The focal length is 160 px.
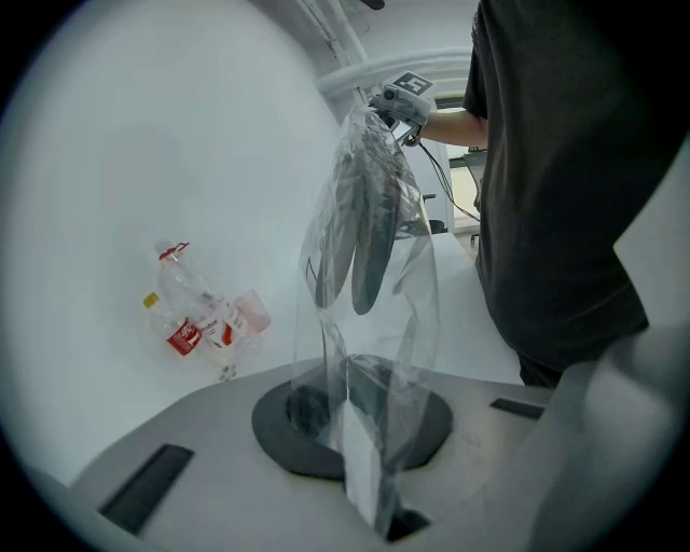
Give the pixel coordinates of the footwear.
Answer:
(361,221)

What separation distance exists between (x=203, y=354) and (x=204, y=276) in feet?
0.56

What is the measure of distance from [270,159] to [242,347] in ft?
2.16

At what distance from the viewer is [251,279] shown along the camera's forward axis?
0.44 metres

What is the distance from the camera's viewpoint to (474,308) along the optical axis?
271 mm

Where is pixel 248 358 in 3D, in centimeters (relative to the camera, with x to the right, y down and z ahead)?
(-23.6, 20.3, 33.4)

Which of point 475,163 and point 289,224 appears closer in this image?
point 289,224

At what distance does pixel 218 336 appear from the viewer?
26.9cm

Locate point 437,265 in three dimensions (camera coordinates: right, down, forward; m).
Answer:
(0.246, -0.024, 0.408)

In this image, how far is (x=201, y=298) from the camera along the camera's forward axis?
0.28 m

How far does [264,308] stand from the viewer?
421 mm

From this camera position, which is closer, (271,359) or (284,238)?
(271,359)

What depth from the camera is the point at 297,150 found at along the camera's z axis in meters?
0.70

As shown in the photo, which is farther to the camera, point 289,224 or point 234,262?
point 289,224

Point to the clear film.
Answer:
[372,325]

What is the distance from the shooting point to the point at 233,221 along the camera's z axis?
1.275 feet

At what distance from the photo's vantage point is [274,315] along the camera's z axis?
0.45m

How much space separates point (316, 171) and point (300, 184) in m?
0.26

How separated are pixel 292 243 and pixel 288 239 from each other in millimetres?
27
